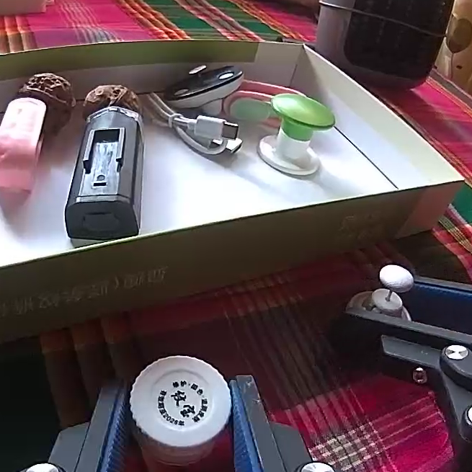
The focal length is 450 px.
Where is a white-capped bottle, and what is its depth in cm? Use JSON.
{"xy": [181, 408], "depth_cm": 11.1}
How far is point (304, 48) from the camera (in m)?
0.259
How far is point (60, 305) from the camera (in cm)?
12.9
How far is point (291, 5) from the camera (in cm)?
47.1
